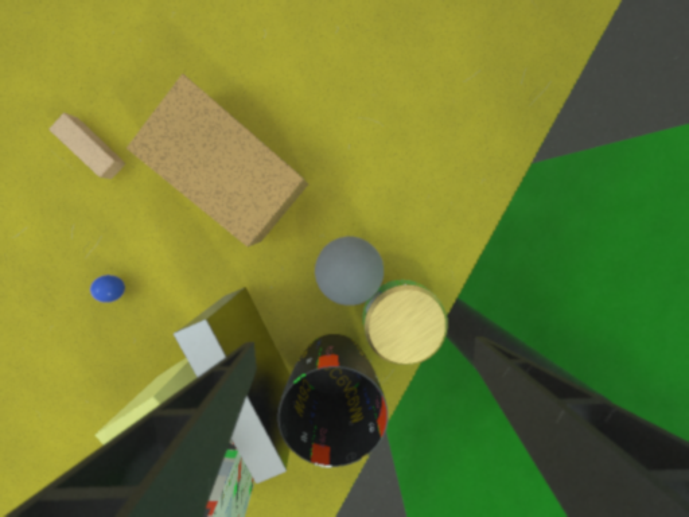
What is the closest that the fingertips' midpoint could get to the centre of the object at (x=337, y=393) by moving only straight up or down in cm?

Approx. 11.1 cm.

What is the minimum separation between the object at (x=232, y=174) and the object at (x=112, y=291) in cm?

Approx. 12.1 cm.

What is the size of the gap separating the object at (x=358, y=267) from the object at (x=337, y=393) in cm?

Approx. 3.9 cm.

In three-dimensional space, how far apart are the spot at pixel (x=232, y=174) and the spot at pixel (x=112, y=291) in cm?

Approx. 17.5 cm.

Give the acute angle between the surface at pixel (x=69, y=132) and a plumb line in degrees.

Approx. 90 deg.

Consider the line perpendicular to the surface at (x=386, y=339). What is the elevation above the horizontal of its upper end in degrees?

Approx. 90 deg.

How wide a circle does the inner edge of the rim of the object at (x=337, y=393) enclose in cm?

Approx. 9.0 cm.

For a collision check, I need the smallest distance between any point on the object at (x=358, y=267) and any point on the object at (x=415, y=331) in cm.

Approx. 0.7 cm.

